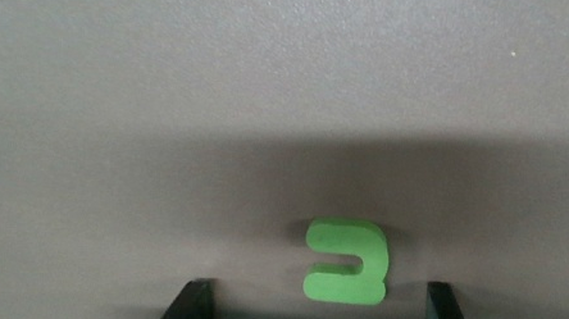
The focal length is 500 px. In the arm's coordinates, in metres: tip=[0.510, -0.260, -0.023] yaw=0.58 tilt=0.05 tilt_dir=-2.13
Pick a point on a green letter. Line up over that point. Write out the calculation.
Green letter: pixel (373, 261)
Spot straight below the gripper: (317, 302)
Gap right in the picture ~ 0.019 m
Gap up in the picture ~ 0.021 m
Picture right, in the arm's axes = (cos(yaw), sin(yaw)) = (cos(0.58), sin(0.58)) = (0.836, 0.548)
Picture up, in the arm's axes = (-sin(yaw), cos(yaw)) = (-0.548, 0.836)
Move = gap right * picture right + gap up * picture up = 0.019 * (0.836, 0.548) + 0.021 * (-0.548, 0.836) = (0.004, 0.028) m
New position = tip + move = (0.510, -0.260) + (0.004, 0.028) = (0.514, -0.232) m
Length of the move = sqrt(0.004**2 + 0.028**2) = 0.028 m
Lined up before moving (within 0.02 m)? 0.028 >= 0.02, so no
